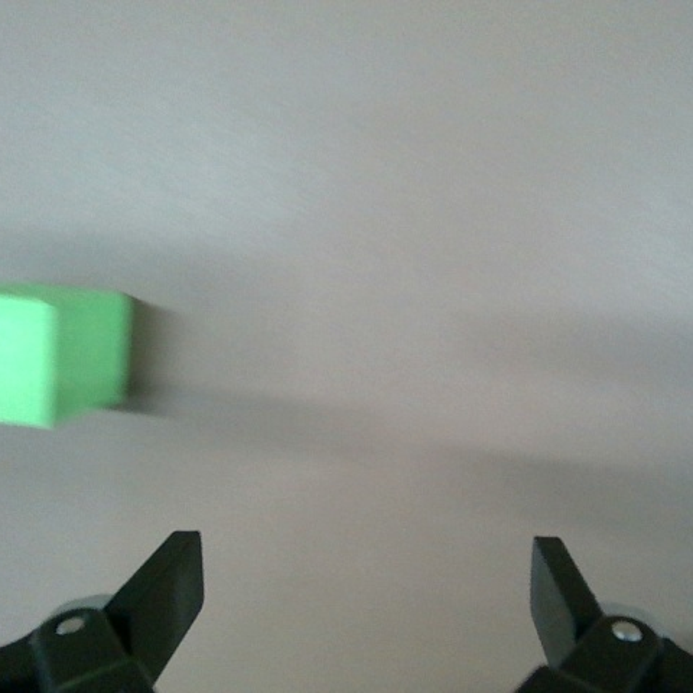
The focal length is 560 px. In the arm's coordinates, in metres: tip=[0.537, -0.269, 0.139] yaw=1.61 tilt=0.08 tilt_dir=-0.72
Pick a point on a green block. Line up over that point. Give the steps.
Green block: at (31, 354)
Where the gripper would land: (399, 427)
Error right in the picture ≈ -0.160 m
Error up in the picture ≈ 0.051 m
Picture right, in the arm's axes = (cos(yaw), sin(yaw)) = (cos(1.61), sin(1.61)) = (-0.039, 0.999)
Picture up, in the arm's axes = (-sin(yaw), cos(yaw)) = (-0.999, -0.039)
Move = error right * picture right + error up * picture up = -0.160 * (-0.039, 0.999) + 0.051 * (-0.999, -0.039) = (-0.045, -0.162) m
Target = tip + move = (0.537, -0.269) + (-0.045, -0.162) = (0.492, -0.431) m
Distance to move = sqrt((-0.045)^2 + (-0.162)^2) = 0.168 m
Already lined up (within 0.02 m)? 0.168 >= 0.02, so no
